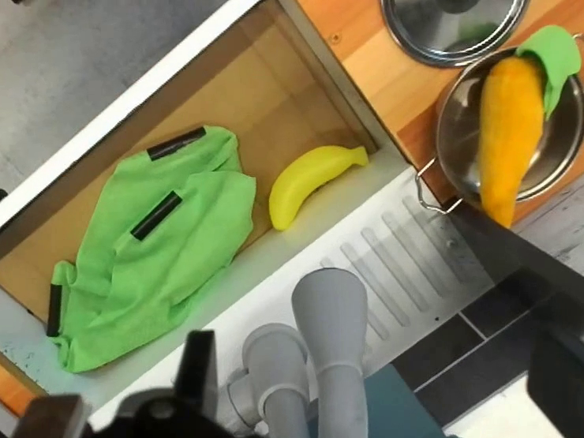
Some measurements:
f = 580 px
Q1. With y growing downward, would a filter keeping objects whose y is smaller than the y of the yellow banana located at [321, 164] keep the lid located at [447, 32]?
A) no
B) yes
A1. B) yes

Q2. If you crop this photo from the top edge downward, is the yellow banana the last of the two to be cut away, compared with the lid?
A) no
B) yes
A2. B) yes

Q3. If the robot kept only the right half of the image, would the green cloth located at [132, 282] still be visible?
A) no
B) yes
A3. A) no

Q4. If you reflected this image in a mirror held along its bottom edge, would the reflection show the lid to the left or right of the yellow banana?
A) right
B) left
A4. A) right

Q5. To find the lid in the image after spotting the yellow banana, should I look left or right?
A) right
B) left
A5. A) right

